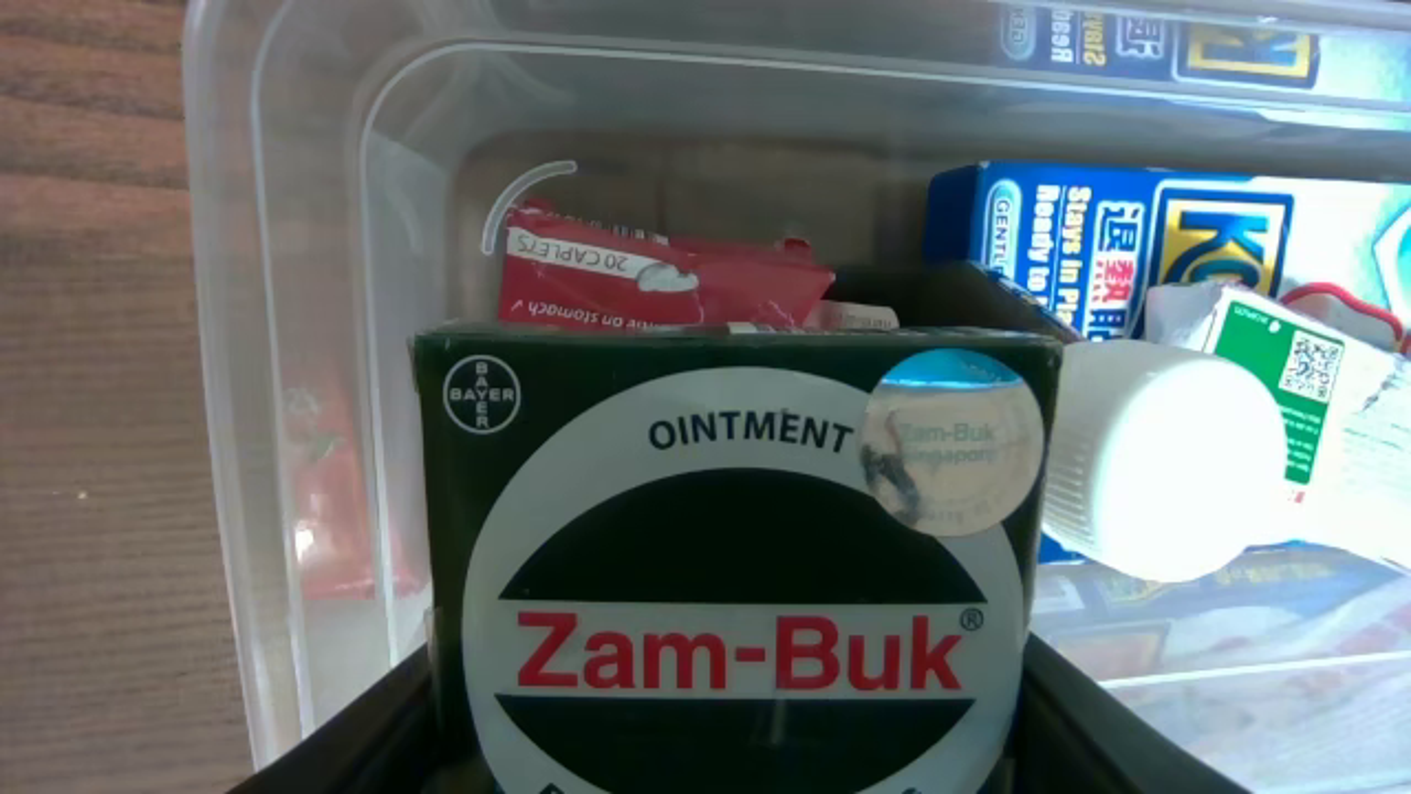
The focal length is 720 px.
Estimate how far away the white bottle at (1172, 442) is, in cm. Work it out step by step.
Actual size: about 3.0 cm
Opposite edges: (1153, 581), (1186, 352)
Size in the image = sqrt((1186 - 1153)^2 + (581 - 352)^2) = 231 px
Distance from the camera = focal length * actual size / size in the image = 720 * 3.0 / 231 = 9.4 cm
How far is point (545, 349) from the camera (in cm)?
6.7
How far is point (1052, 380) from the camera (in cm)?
6.9
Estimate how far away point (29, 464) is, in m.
0.168
